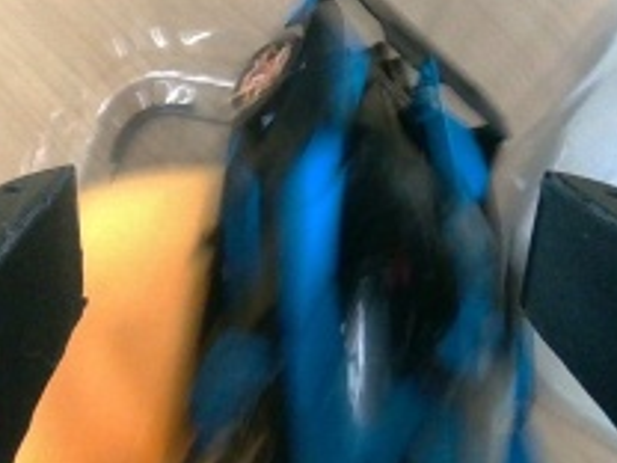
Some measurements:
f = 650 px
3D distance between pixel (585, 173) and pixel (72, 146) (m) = 0.171
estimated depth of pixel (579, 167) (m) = 0.217
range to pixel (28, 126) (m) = 0.217
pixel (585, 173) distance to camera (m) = 0.217
